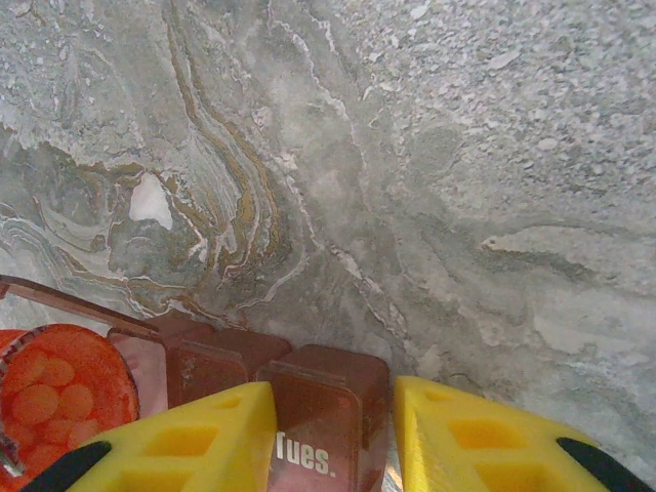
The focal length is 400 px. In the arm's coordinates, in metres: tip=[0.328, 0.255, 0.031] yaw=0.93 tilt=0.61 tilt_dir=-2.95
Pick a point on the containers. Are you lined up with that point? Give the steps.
Containers: pixel (308, 399)
Going straight down, the gripper lands at: (333, 398)
Offset right in the image: about -0.003 m
Offset up in the image: about 0.001 m
Image right, in the arm's axes = (cos(yaw), sin(yaw)) = (cos(0.93), sin(0.93)) = (0.598, 0.802)
Image up, in the arm's axes = (-sin(yaw), cos(yaw)) = (-0.802, 0.598)
Move = offset right * image right + offset up * image up = -0.003 * (0.598, 0.802) + 0.001 * (-0.802, 0.598) = (-0.003, -0.002) m
Target = tip + move = (0.328, 0.255) + (-0.003, -0.002) = (0.325, 0.253) m
Length of the move = sqrt((-0.003)^2 + (-0.002)^2) = 0.004 m
Lined up (within 0.02 m)? 0.004 < 0.02, so yes
